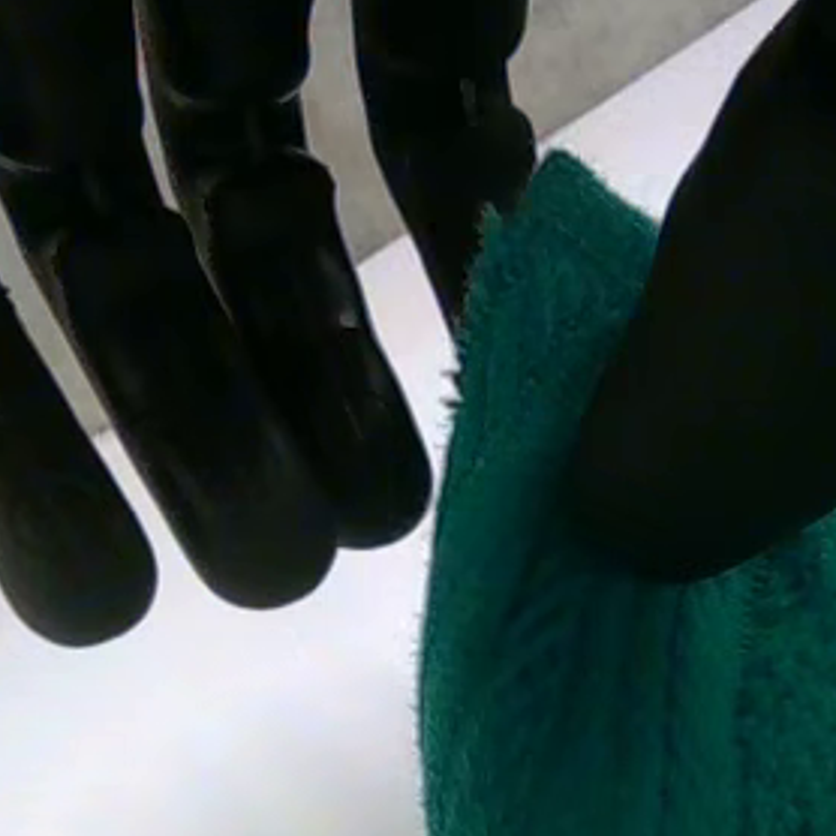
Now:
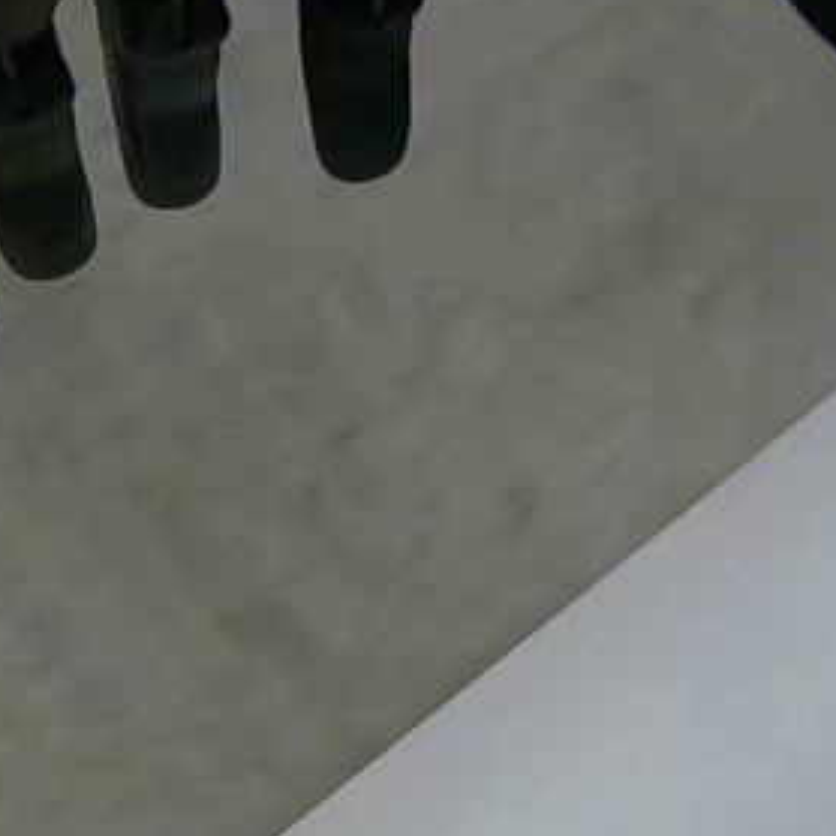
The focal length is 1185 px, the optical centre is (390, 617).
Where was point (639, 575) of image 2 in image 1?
[669, 83]
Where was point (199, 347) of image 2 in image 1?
out of view
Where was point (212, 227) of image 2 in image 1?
out of view
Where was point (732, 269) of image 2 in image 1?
out of view
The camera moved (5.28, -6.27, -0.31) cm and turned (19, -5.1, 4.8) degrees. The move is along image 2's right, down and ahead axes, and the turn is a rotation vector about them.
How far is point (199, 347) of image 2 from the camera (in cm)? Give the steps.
Same point in image 1: out of view, so can't triangulate
Depth ≈ 67.5 cm
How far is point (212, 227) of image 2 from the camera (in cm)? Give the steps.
Same point in image 1: out of view, so can't triangulate
Depth ≈ 67.9 cm
